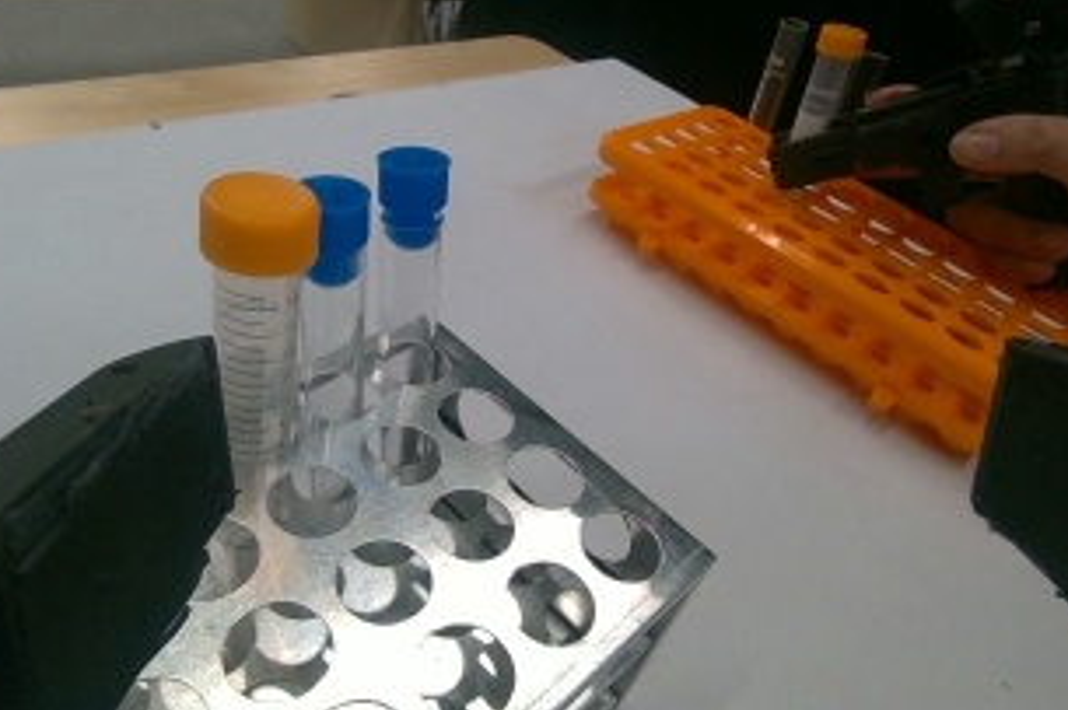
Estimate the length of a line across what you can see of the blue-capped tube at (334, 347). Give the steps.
Real span ≈ 5.9 cm
Endpoints: (332, 442), (338, 177)
Apparent span = √((338 − 332)² + (442 − 177)²) = 265 px
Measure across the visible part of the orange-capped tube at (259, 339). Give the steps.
Real span ≈ 6.5 cm
Endpoints: (259, 173), (259, 487)
Apparent span = 487 − 173 = 314 px
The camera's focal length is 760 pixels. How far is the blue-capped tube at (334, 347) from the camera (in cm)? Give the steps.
Depth = focal length × real span ÷ apparent span = 760 × 5.9 ÷ 265 = 16.9 cm
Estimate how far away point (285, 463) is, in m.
0.16
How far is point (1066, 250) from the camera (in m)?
0.34
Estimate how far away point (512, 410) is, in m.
0.19
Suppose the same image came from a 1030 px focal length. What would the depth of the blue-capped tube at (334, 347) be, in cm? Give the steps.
Depth = focal length × real span ÷ apparent span = 1030 × 5.9 ÷ 265 = 22.9 cm
